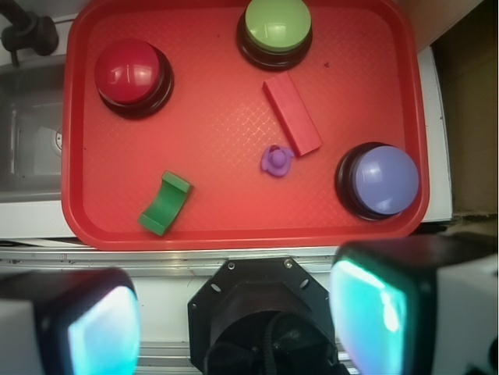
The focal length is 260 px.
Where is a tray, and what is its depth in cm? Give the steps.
Position in the image: (355, 80)
Edge pixels: (64, 125), (423, 125)
Size in the image = 423 - 64 = 359 px
Physical size ≈ 41.3 cm
Depth = focal length * physical size / size in the image = 260 * 41.3 / 359 = 29.9 cm
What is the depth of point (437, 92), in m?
0.30
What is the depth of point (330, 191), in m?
0.29
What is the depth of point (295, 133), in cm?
27.9
